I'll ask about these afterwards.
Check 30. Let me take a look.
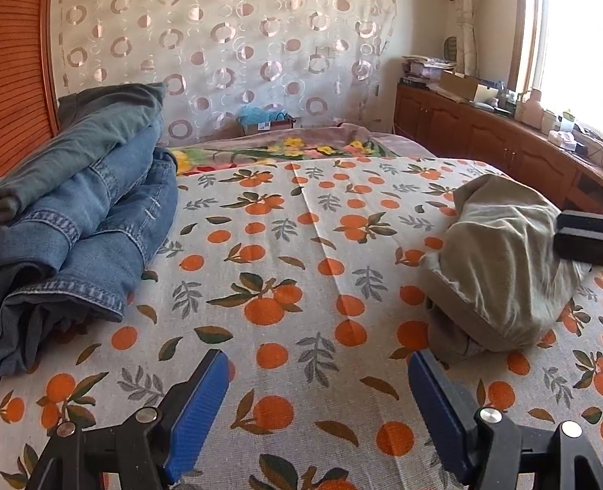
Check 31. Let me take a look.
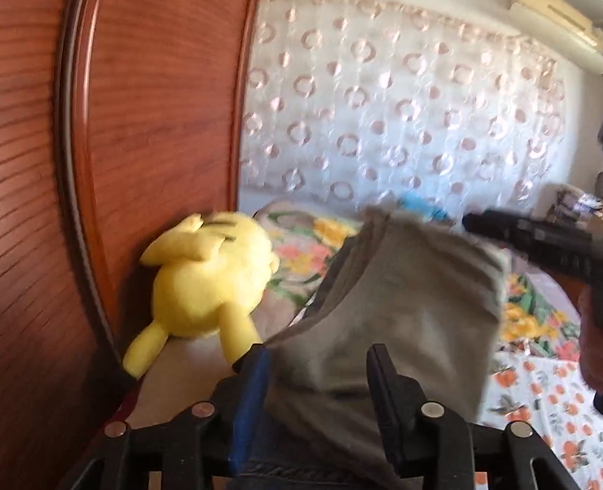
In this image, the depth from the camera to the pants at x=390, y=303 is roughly 175mm.
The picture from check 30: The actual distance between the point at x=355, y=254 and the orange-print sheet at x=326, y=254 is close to 24mm.
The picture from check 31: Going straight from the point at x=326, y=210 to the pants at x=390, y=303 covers 1746mm.
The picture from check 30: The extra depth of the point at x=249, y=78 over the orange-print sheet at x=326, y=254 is 1398mm.
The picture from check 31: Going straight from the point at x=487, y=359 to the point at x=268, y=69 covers 1859mm.
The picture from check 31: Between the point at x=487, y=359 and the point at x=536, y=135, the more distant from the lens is the point at x=536, y=135.
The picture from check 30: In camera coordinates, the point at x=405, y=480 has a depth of 102mm.
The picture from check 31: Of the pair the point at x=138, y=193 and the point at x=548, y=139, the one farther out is the point at x=548, y=139.
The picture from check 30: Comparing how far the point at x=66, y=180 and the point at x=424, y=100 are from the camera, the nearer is the point at x=66, y=180.
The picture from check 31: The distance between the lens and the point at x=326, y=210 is 1900mm.
